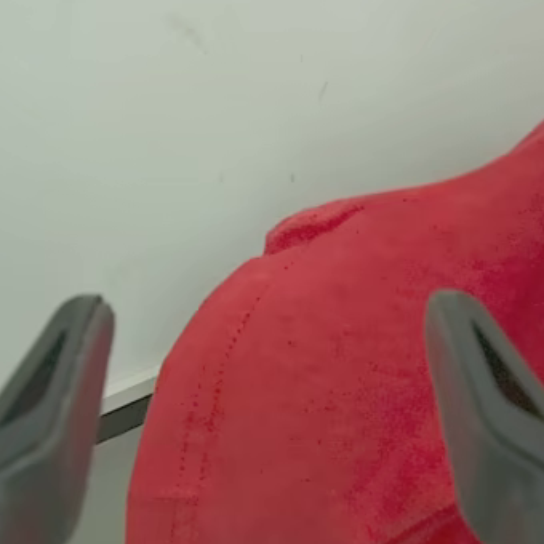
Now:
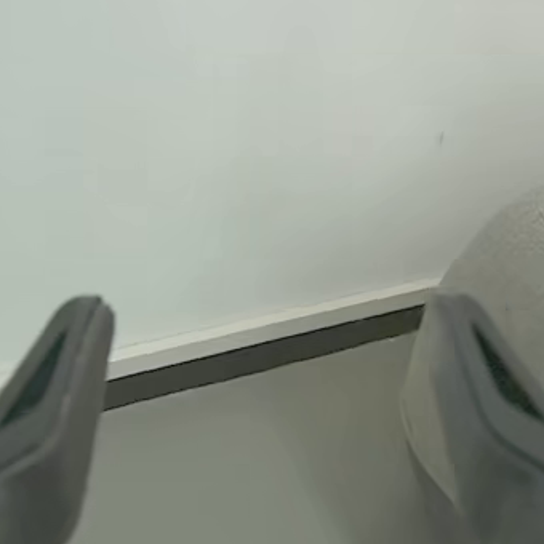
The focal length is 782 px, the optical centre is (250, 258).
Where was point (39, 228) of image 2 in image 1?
out of view
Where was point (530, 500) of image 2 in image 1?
on the gripper
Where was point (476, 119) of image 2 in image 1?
[326, 156]
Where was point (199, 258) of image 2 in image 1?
hidden
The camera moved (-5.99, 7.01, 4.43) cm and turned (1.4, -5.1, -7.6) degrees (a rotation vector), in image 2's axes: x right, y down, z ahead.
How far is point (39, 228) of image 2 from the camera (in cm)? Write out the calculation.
Same point in image 1: out of view, so can't triangulate
Depth ≈ 63.7 cm
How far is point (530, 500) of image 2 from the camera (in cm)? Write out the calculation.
Same point in image 1: it moves with the camera, so can't triangulate
Depth ≈ 7.6 cm
